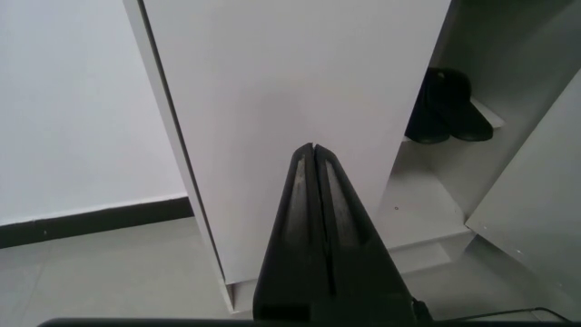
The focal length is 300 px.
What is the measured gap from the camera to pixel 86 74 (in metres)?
0.530

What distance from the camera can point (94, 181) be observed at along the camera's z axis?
2.278ft

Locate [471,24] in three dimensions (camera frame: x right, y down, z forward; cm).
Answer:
(36.8, -28.9, 59.8)

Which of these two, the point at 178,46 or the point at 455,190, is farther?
the point at 455,190

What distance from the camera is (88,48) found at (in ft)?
1.646

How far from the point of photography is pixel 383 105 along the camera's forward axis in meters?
0.375

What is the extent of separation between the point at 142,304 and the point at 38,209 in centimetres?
35.0

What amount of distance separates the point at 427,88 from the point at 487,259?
0.547m

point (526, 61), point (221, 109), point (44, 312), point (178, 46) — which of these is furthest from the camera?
point (44, 312)

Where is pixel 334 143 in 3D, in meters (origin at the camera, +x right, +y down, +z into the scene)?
(0.058, -0.032, 0.394)

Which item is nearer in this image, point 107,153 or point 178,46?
point 178,46

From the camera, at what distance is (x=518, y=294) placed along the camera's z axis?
2.462 feet

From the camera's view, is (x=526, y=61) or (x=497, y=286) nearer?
(x=526, y=61)

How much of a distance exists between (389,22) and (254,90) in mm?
155

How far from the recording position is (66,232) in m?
0.762

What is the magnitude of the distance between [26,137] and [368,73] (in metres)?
0.665

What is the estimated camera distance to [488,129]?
1.695 feet

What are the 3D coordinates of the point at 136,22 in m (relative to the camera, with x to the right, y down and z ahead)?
(-0.121, -0.113, 0.229)

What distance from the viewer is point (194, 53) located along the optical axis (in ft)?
0.865

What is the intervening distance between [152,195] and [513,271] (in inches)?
38.96

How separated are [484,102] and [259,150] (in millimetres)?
500

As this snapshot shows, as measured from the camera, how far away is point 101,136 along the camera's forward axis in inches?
24.43

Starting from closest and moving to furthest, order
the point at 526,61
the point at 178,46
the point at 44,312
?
the point at 178,46 → the point at 526,61 → the point at 44,312
